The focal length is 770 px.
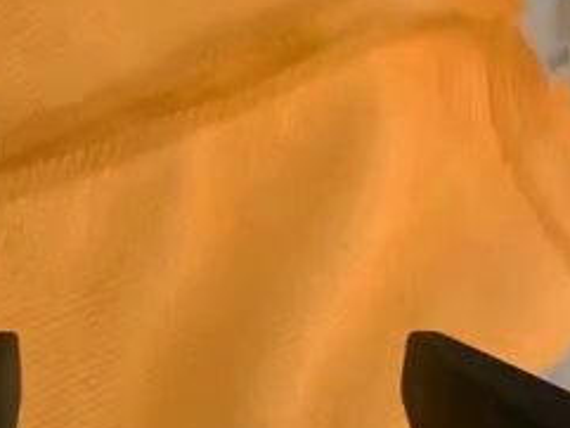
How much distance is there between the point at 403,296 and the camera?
0.612 ft

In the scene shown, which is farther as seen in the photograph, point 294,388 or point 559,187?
point 559,187

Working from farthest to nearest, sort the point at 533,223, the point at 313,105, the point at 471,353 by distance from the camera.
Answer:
the point at 533,223, the point at 313,105, the point at 471,353

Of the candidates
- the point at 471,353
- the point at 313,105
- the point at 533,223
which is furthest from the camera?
the point at 533,223

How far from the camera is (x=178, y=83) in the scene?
168 mm

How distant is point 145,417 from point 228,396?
0.018m

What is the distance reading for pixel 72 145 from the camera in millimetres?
153

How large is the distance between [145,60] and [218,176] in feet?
0.098

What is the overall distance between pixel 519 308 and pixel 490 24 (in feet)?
0.237

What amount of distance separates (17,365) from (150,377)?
58 millimetres

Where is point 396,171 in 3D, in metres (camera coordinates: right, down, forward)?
(0.026, -0.010, 0.192)

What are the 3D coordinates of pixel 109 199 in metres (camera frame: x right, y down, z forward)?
(-0.036, -0.003, 0.154)

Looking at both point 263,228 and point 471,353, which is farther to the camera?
point 263,228

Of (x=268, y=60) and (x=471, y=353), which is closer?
(x=471, y=353)

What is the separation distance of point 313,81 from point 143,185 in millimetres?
50

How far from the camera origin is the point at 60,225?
14.6 centimetres

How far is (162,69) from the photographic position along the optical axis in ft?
0.547

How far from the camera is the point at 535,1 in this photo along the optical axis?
239 millimetres

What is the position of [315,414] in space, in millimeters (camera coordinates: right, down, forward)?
(6, 43, 167)

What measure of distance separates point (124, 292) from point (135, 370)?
0.63 inches

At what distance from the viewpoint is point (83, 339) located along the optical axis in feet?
0.481

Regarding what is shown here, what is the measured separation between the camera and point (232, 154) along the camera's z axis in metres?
0.170

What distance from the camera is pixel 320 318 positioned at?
171mm
